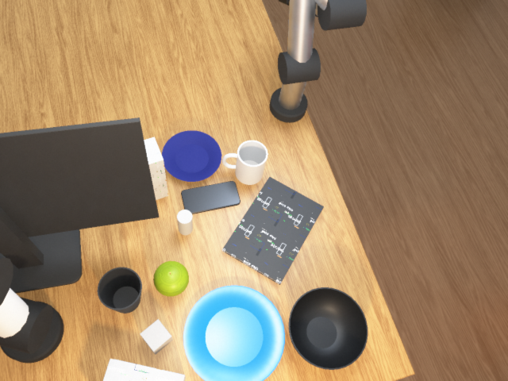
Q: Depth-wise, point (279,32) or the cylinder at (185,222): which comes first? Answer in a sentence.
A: The cylinder at (185,222) is closer.
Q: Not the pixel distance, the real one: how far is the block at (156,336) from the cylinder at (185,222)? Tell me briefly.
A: Straight line: 25.9 centimetres.
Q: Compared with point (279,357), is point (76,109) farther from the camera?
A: Yes
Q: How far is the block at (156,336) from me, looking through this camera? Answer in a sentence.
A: I'd estimate 102.3 centimetres.
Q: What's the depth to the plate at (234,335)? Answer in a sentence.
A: Its depth is about 108.3 centimetres.
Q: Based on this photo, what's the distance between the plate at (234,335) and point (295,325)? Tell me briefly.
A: Just about 14.0 centimetres.
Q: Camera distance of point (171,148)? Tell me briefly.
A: 127.3 centimetres or so.
